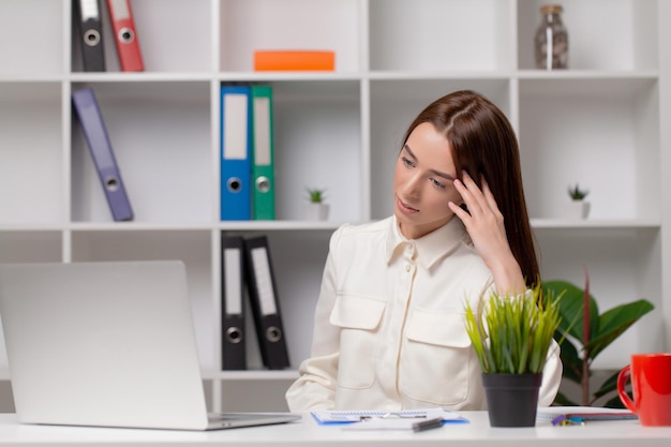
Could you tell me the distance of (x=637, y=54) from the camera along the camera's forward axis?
9.90 feet

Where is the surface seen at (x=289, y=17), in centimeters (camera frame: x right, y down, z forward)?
(-15, -70, 306)

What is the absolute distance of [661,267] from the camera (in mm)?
2768

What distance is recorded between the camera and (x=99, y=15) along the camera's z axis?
2859 mm

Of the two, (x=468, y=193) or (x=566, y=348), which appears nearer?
(x=468, y=193)

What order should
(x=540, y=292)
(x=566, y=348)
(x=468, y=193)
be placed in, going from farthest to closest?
(x=566, y=348), (x=468, y=193), (x=540, y=292)

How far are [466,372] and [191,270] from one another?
4.66 feet

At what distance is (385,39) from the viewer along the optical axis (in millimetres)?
3080

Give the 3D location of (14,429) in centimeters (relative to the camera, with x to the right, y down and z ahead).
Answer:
(-46, 29, 128)

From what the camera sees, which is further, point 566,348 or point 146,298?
point 566,348

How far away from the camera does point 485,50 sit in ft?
10.1

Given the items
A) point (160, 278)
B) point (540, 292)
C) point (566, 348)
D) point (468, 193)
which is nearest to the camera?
point (160, 278)

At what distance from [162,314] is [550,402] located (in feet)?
2.59

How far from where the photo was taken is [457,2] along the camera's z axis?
308 cm

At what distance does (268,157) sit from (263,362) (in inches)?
25.5

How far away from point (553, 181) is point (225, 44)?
3.93ft

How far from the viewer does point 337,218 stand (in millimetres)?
3029

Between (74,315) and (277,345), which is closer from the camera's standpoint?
(74,315)

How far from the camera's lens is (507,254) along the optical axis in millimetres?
1775

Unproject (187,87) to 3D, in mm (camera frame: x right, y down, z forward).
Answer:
(-482, -442, 2934)

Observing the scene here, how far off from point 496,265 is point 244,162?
4.00 ft

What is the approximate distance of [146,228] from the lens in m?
2.80

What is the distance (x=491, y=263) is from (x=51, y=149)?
1845 mm
